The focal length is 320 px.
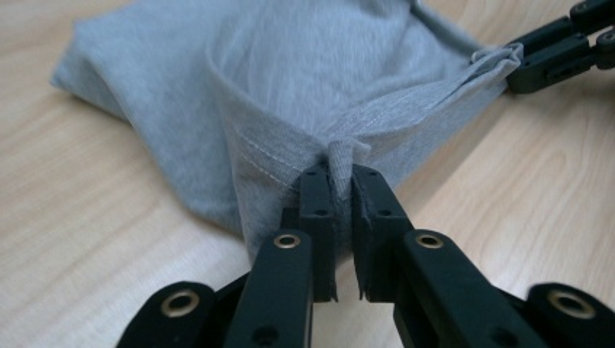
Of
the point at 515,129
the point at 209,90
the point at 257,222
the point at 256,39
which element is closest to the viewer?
the point at 257,222

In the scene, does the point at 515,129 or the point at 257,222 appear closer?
the point at 257,222

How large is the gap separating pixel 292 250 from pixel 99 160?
5.23 inches

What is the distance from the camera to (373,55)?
0.623 feet

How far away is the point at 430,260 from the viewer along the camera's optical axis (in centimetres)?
6.4

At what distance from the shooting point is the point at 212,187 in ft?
0.429

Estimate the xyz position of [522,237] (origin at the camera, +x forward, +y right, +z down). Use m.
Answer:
(0.153, 0.105, 0.031)

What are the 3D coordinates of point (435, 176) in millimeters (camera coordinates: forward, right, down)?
(169, 69, 1)

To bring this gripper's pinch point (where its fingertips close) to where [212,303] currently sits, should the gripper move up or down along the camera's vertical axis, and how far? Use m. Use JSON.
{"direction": "down", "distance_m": 0.017}

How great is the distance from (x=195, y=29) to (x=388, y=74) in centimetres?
11.3

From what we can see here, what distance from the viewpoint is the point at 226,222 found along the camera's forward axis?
0.413 feet

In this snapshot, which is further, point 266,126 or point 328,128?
point 328,128

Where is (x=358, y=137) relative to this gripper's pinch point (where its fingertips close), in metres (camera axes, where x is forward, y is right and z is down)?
(0.026, 0.013, -0.024)

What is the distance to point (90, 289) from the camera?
0.121 metres

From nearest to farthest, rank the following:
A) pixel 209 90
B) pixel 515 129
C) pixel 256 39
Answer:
pixel 209 90, pixel 256 39, pixel 515 129

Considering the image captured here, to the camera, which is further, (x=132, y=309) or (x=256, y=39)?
(x=256, y=39)

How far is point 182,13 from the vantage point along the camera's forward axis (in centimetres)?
16.8

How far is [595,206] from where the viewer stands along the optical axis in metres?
0.168

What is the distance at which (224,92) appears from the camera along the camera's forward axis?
0.424ft

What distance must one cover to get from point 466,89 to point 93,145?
205 mm

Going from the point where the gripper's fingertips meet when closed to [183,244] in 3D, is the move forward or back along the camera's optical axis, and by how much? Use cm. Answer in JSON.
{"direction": "forward", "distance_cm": 2.1}

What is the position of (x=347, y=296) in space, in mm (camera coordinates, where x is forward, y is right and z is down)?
(129, 16, 50)

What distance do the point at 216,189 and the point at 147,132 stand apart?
0.038 m

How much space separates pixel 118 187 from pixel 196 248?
5.0 cm

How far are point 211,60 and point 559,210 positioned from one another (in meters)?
0.191

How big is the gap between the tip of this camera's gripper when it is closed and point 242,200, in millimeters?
34

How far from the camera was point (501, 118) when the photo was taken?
20.0 cm
